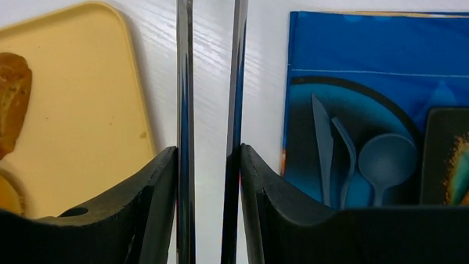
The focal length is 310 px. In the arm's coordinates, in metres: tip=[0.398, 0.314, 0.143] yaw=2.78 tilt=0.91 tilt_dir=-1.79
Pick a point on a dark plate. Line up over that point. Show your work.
Dark plate: pixel (441, 142)
Spot straight below the gripper: (239, 137)
Gap right in the picture ~ 0.146 m
Gap up in the picture ~ -0.002 m
Picture right, in the arm's axes = (cos(yaw), sin(yaw)) = (cos(2.78), sin(2.78)) = (-0.935, 0.354)
Picture up, in the arm's axes = (-sin(yaw), cos(yaw)) = (-0.354, -0.935)
Move = gap right * picture right + gap up * picture up = 0.146 * (-0.935, 0.354) + (-0.002) * (-0.354, -0.935) = (-0.136, 0.054) m
Goal = tip + move = (0.398, 0.314) + (-0.136, 0.054) = (0.262, 0.368) m
Length of the move = sqrt((-0.136)**2 + 0.054**2) = 0.146 m
Lined up before moving (within 0.02 m)? 0.146 >= 0.02, so no
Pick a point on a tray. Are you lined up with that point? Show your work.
Tray: pixel (69, 103)
Spot straight below the gripper: (239, 137)
Gap right in the picture ~ -0.158 m
Gap up in the picture ~ 0.032 m
Picture right, in the arm's axes = (cos(yaw), sin(yaw)) = (cos(2.78), sin(2.78)) = (-0.935, 0.354)
Picture up, in the arm's axes = (-sin(yaw), cos(yaw)) = (-0.354, -0.935)
Move = gap right * picture right + gap up * picture up = -0.158 * (-0.935, 0.354) + 0.032 * (-0.354, -0.935) = (0.136, -0.086) m
Goal = tip + move = (0.398, 0.314) + (0.136, -0.086) = (0.534, 0.228) m
Length of the move = sqrt(0.136**2 + (-0.086)**2) = 0.161 m
Lined up (within 0.02 m)? 0.161 >= 0.02, so no
